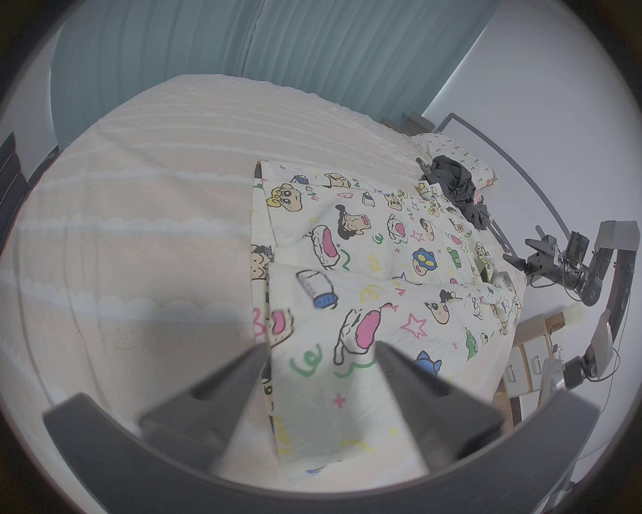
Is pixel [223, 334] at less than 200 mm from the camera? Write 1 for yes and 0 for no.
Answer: 1
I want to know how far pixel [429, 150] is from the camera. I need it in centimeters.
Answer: 100.7
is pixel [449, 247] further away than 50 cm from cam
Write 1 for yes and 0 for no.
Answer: 0
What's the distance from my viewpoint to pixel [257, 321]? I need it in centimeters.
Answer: 11.0
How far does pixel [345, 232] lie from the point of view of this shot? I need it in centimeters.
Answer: 18.7
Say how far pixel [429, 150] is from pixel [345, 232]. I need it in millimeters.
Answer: 1354
